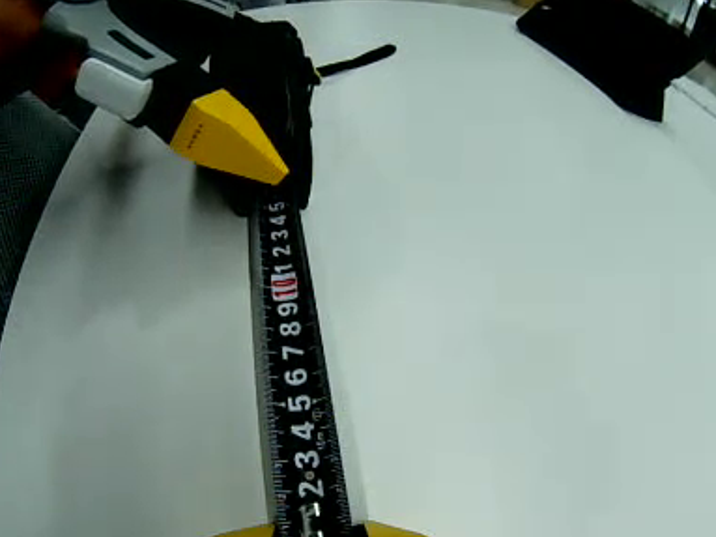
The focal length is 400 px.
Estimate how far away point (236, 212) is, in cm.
19.0
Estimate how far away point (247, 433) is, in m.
0.140
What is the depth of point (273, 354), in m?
0.131
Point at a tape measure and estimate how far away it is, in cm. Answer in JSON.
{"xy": [301, 448], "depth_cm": 11.4}
